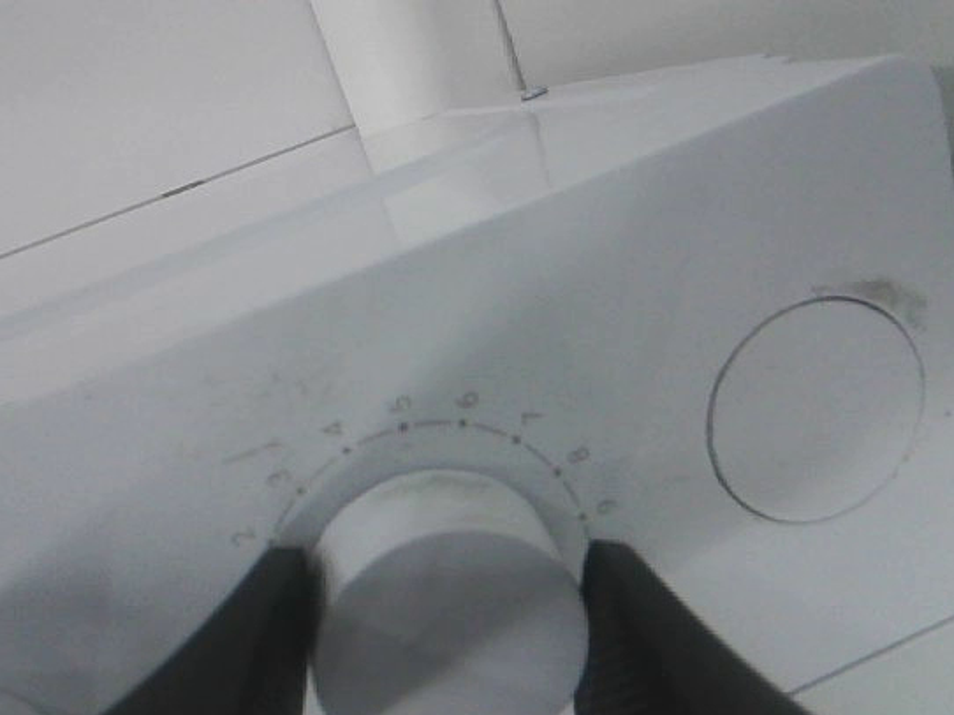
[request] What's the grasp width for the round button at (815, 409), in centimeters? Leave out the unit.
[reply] 3.5
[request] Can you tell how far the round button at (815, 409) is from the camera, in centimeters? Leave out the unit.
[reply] 13.3
